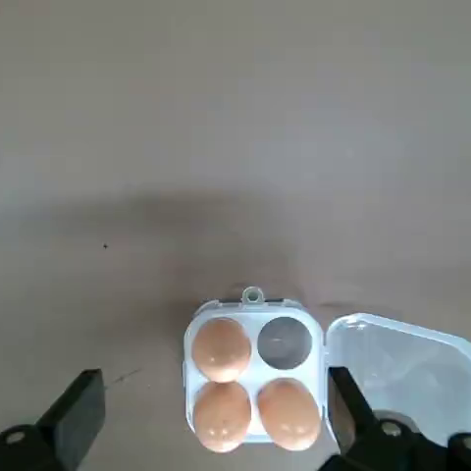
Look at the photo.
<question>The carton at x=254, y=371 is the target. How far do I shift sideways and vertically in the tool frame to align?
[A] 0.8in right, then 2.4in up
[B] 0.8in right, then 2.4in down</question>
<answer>B</answer>
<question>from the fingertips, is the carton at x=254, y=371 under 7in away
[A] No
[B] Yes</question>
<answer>B</answer>
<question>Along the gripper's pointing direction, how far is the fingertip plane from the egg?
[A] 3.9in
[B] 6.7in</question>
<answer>A</answer>
